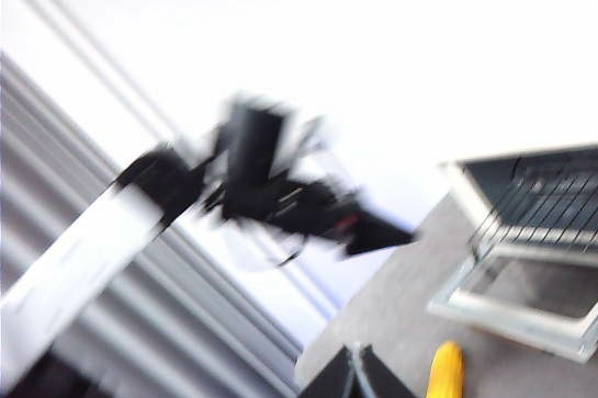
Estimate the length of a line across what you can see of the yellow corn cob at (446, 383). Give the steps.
Real size ≈ 4.2 cm
Opposite edges: (429, 382), (461, 385)
Size in the image = √((461 − 429)² + (385 − 382)²) = 32 px
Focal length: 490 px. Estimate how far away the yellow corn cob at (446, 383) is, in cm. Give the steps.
Distance from the camera = focal length × real size / size in the image = 490 × 4.2 / 32 = 64.3 cm
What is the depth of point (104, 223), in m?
0.41
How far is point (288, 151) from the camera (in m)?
0.46
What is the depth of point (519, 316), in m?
0.62
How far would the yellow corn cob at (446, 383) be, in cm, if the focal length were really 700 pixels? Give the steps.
Distance from the camera = focal length × real size / size in the image = 700 × 4.2 / 32 = 91.9 cm
